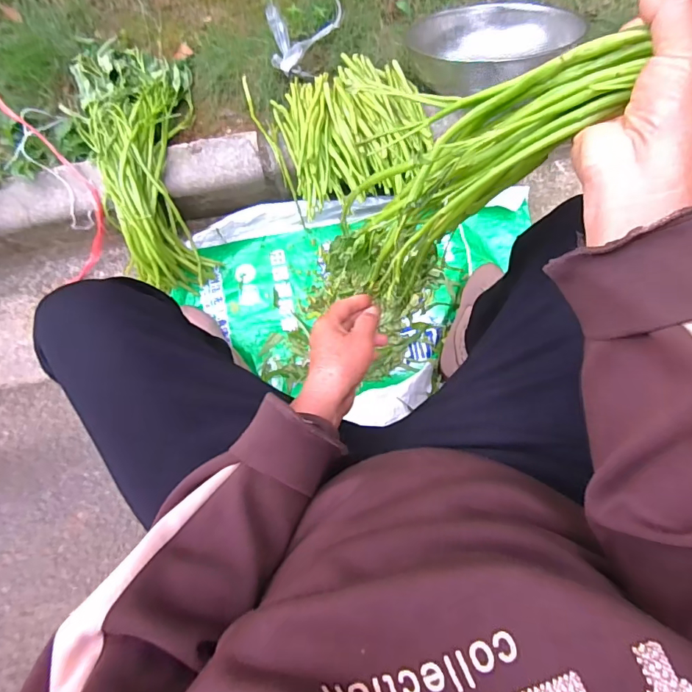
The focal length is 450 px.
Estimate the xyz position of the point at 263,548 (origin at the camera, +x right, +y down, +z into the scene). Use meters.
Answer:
(-0.056, 0.135, 0.328)

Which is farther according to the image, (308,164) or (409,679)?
(308,164)

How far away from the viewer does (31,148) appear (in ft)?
2.612

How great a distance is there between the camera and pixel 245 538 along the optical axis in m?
0.323

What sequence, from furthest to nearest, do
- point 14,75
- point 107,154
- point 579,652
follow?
point 14,75
point 107,154
point 579,652

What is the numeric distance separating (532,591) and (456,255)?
2.466 ft

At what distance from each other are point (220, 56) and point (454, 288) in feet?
2.203

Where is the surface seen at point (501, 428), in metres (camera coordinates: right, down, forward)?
(0.143, 0.071, 0.422)

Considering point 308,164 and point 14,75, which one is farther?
point 14,75

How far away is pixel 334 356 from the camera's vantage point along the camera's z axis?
1.327ft

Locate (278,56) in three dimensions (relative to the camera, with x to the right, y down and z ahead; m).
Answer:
(-0.132, -0.568, 0.830)

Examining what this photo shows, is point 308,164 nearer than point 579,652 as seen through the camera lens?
No

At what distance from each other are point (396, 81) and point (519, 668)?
0.842 metres

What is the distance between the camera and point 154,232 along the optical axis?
0.754 m

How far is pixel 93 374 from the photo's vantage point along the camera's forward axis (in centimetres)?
42.8

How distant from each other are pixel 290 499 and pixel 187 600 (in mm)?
91

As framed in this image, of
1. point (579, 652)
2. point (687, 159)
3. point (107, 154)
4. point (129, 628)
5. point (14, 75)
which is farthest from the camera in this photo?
point (14, 75)

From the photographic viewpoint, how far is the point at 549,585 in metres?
0.199

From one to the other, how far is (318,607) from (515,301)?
0.328 metres

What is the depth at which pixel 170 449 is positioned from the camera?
1.405 ft

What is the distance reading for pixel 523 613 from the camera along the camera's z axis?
203 millimetres

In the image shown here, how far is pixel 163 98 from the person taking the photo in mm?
801

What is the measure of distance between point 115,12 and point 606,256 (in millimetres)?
1181
